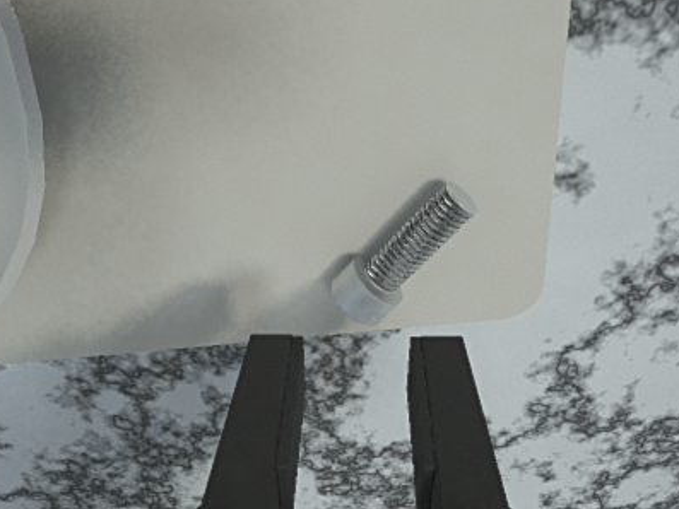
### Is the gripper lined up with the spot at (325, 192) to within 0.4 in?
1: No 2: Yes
1

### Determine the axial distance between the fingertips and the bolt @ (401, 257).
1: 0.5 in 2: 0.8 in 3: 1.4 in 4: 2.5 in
3

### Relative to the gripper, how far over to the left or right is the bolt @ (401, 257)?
right: 0.5 in

